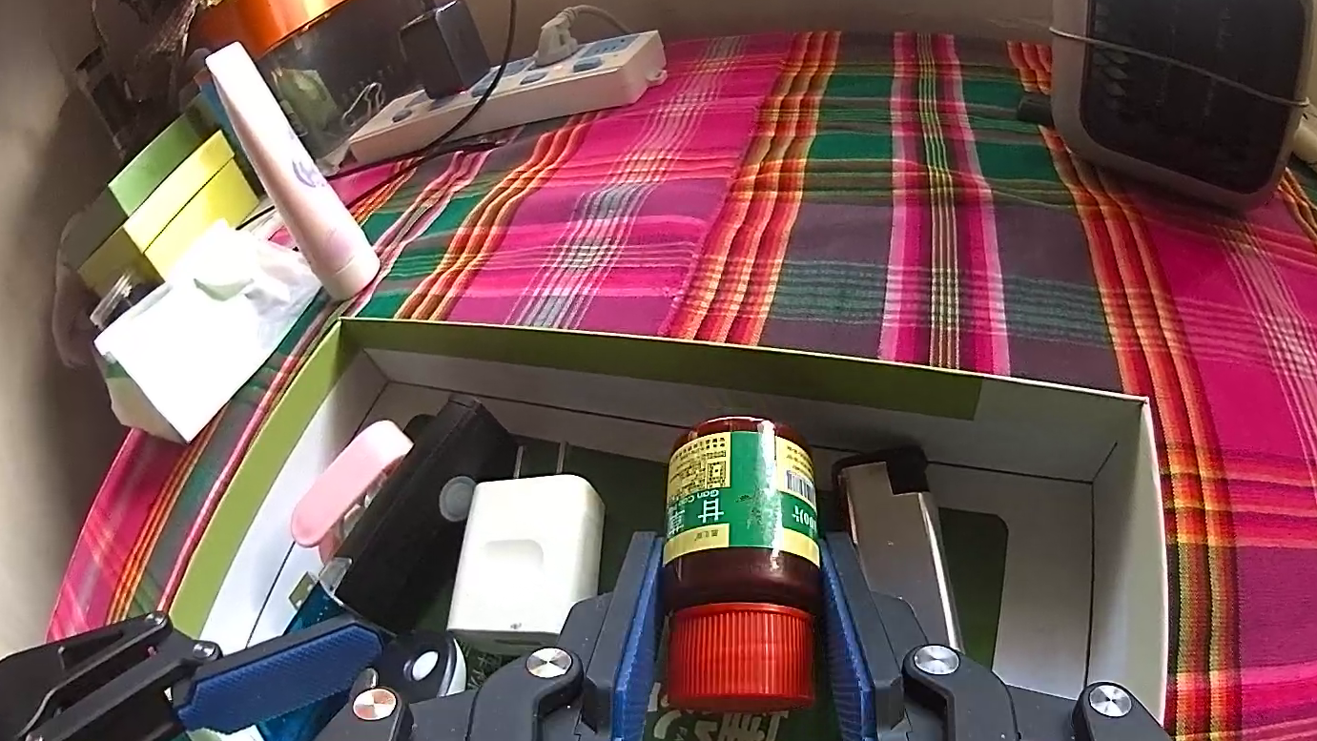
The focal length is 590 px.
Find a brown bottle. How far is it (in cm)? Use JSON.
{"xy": [740, 582], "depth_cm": 9.8}
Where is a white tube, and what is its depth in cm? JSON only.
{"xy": [321, 225], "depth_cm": 21.6}
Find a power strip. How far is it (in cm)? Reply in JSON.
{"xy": [613, 70], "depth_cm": 30.0}
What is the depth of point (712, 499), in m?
0.108
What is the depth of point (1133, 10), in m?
0.147
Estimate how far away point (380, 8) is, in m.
0.431
